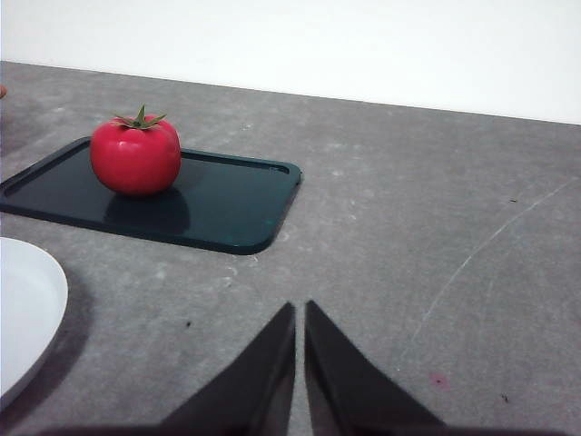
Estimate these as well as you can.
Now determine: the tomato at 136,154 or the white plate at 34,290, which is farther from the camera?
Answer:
The tomato.
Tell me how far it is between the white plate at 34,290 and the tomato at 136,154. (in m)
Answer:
0.132 metres.
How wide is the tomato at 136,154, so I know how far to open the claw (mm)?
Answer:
78 millimetres.
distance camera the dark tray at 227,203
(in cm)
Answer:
38.8 centimetres.
